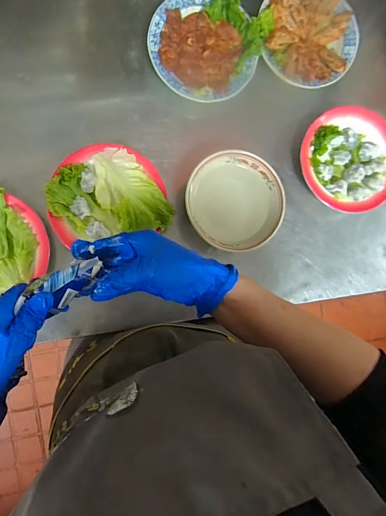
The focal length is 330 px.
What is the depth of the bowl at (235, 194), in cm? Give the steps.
Edges: (235, 149), (235, 252)
True size: about 15.8 cm
Size in pixels = 252 - 149 = 103 px
Depth = focal length * true size / size in pixels = 330 * 15.8 / 103 = 50.6 cm
